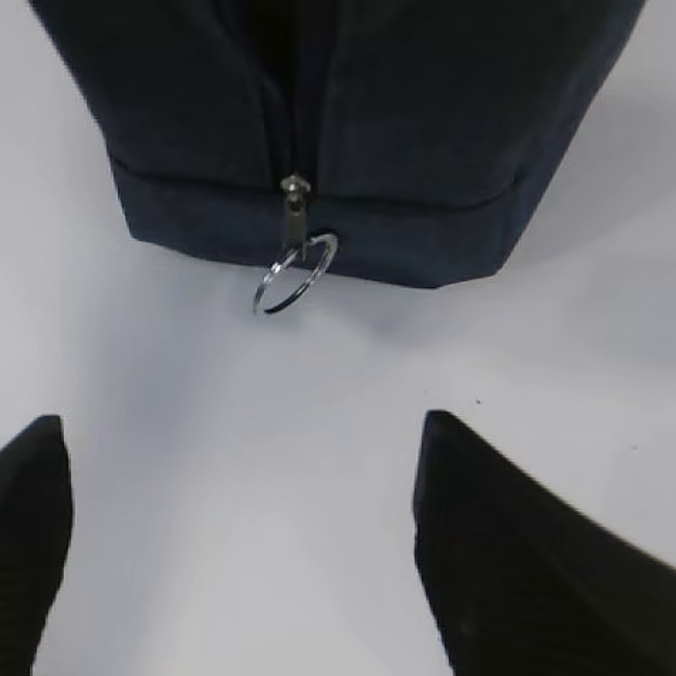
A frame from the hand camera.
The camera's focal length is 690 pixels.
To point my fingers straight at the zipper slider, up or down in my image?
up
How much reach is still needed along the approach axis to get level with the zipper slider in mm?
~63mm
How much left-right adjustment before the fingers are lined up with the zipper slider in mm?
15mm to the right
